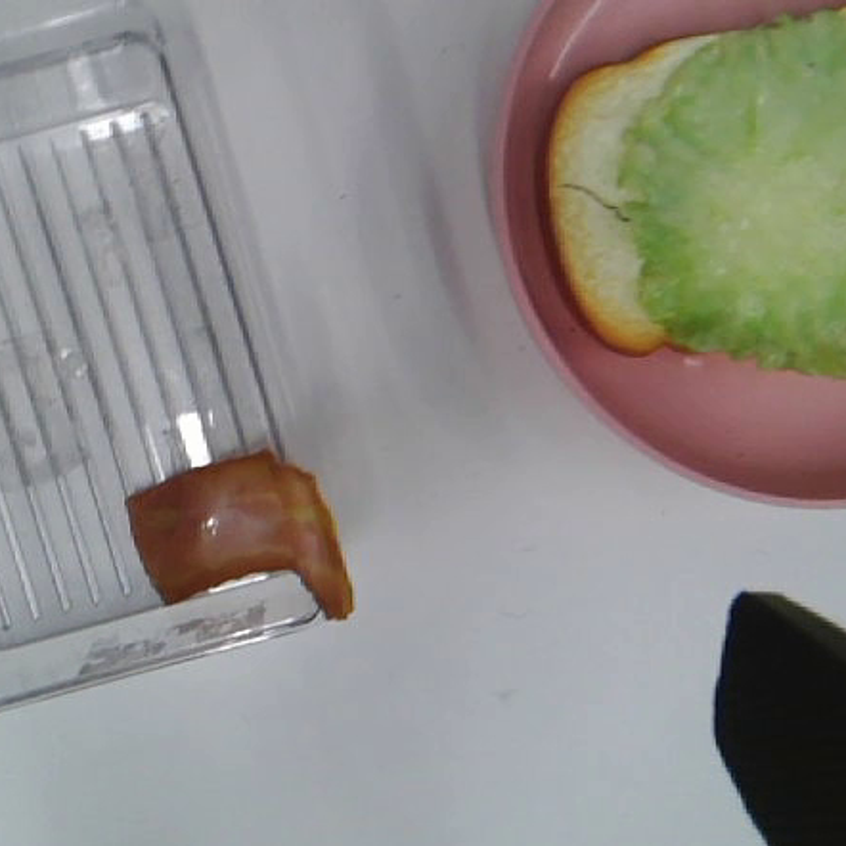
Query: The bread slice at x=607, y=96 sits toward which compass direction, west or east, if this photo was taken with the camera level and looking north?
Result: East.
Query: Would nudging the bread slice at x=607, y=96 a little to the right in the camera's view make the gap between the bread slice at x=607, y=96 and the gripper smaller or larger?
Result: Larger.
